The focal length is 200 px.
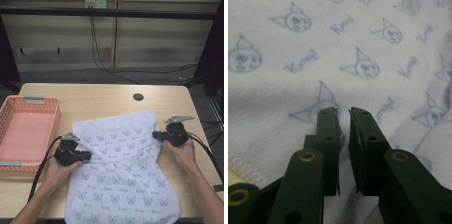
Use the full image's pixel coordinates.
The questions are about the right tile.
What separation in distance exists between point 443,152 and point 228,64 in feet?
0.483

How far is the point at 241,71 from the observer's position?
10.6 cm

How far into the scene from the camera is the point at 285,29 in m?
0.150

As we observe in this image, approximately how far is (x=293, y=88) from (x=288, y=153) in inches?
1.50

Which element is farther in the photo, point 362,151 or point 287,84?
point 287,84

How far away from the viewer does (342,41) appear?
0.571ft

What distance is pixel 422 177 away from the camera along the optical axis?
62mm

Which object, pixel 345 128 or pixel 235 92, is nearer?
pixel 235 92

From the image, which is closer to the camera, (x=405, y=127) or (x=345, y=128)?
(x=345, y=128)

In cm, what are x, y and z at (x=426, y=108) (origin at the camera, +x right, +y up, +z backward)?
(7.1, 0.3, -17.5)

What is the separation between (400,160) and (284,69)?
0.090 metres

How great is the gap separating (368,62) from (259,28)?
9.0 centimetres

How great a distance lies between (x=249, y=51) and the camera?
0.118m

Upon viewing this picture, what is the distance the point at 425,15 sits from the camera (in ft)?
0.769

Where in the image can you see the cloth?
(265, 56)

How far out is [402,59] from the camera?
0.192m

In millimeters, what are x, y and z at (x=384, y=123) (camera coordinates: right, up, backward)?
(31, -8, -146)

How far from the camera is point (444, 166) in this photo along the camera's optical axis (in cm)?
13.6
